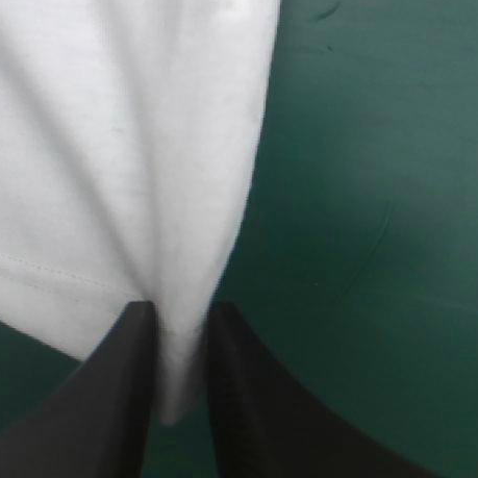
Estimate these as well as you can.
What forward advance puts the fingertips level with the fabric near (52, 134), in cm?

Roughly 6.0 centimetres.

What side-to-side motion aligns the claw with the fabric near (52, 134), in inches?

Estimate: 1.6 inches to the left.

